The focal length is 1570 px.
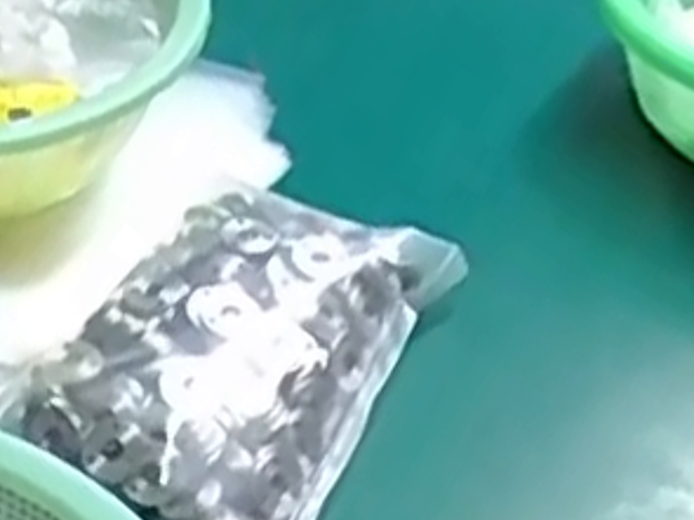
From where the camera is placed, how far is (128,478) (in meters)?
0.406

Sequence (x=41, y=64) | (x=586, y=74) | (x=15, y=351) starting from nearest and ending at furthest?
(x=15, y=351)
(x=41, y=64)
(x=586, y=74)

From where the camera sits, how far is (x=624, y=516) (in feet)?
1.449

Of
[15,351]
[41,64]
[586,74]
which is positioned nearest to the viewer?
[15,351]

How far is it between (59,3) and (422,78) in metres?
0.211

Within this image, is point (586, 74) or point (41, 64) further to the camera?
point (586, 74)

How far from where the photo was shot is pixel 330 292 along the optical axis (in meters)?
0.457

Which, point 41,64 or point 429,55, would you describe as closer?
point 41,64

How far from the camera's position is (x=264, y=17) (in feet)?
2.397

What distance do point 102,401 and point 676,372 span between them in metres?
0.187

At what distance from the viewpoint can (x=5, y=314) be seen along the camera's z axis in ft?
1.529

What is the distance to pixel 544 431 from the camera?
46.7 centimetres

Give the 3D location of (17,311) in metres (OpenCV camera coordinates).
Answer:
(-0.099, 0.015, 0.467)

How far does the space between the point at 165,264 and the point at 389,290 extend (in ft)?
0.221

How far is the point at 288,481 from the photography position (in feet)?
1.376

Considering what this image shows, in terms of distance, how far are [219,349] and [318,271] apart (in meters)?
0.045

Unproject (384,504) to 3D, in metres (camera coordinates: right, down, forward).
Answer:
(0.010, 0.066, 0.427)

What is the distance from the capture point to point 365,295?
18.35 inches

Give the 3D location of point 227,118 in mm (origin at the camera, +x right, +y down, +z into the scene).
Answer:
(-42, -49, 553)

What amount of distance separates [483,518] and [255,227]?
10.9cm

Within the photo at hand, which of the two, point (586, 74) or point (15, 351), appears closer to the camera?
point (15, 351)

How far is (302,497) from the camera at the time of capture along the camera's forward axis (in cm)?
41.9

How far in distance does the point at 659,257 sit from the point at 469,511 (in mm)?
163
